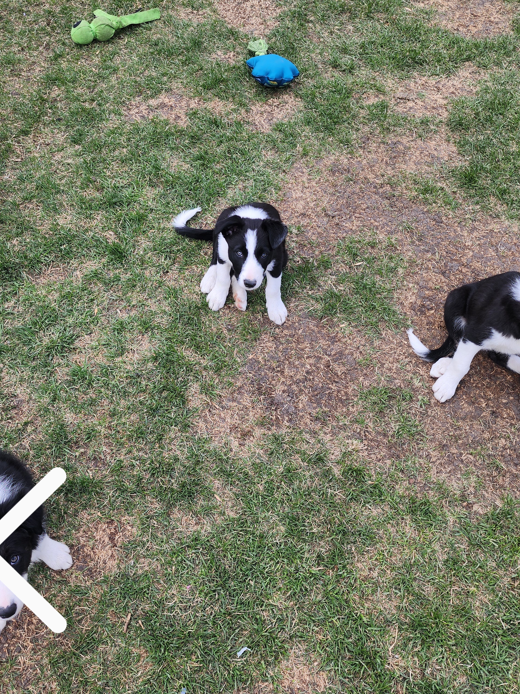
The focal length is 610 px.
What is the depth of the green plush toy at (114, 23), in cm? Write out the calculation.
Endpoints: (71, 29), (160, 16)
Actual span ≈ 29.6 cm
Span in pixels = √((160 - 71)² + (29 - 16)²) = 90 px
Depth = focal length × actual span / span in pixels = 610 × 29.6 / 90 = 200.6 cm
